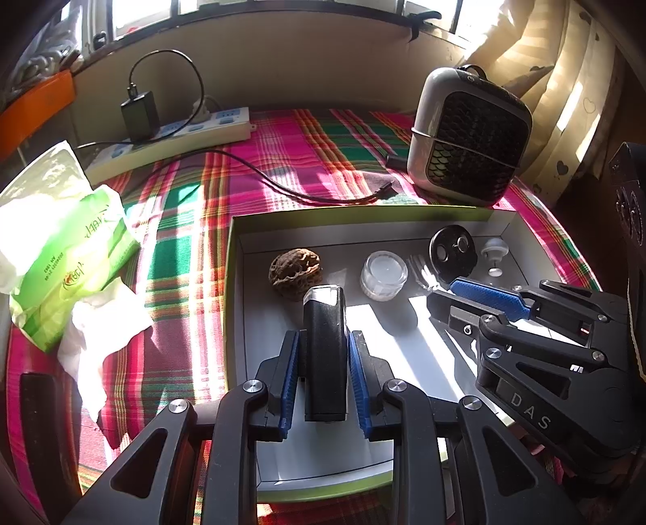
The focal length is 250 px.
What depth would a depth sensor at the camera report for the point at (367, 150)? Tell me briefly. From the viewpoint of this photo, the point at (367, 150) is 274 mm away.
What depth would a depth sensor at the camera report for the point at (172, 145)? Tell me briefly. From the viewpoint of this photo, the point at (172, 145) is 238 mm away.
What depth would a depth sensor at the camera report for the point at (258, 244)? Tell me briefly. From the viewpoint of this photo, the point at (258, 244) is 158 mm away.
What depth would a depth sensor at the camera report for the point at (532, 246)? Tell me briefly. From the viewpoint of this photo, the point at (532, 246) is 160 mm away.
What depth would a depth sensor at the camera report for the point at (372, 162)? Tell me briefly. From the viewpoint of this photo, the point at (372, 162) is 257 mm away.
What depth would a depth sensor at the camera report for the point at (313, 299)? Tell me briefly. From the viewpoint of this photo, the point at (313, 299) is 117 mm away.
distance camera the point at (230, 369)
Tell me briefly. Looking through the camera, the point at (230, 369) is about 92 mm away.
